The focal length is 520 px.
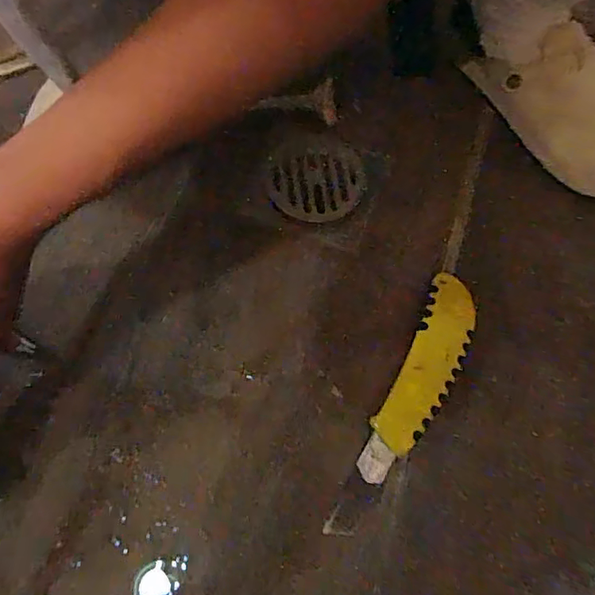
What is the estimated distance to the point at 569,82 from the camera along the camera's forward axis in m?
0.428

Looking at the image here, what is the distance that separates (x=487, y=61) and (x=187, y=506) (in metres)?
0.427

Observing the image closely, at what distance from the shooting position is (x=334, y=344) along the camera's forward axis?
15.01 inches

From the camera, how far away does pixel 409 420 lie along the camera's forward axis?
34.4cm

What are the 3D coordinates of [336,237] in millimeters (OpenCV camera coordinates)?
(31, -50, 426)

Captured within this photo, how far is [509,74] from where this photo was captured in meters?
0.444

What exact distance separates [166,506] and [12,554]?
0.295 ft

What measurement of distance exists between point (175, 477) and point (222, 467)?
3.1cm

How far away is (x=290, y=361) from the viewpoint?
379 mm

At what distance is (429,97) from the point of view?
46.2cm

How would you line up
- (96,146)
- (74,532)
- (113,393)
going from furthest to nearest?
(113,393)
(74,532)
(96,146)

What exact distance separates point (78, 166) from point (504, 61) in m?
0.371

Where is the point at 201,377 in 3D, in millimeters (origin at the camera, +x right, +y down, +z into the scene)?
(-69, 57, 375)

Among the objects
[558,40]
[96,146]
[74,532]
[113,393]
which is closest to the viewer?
[96,146]

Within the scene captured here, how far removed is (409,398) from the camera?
0.349m

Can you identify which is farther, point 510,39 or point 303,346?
point 510,39

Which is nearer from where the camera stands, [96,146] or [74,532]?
[96,146]

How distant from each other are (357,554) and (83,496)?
0.563 feet

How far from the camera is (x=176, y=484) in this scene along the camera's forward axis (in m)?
0.344

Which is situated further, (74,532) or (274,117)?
(274,117)

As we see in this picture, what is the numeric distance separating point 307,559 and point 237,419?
96 mm

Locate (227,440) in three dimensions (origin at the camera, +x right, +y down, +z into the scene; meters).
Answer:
(-0.048, 0.096, 0.360)

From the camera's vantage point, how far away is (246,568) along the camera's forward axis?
1.058 ft
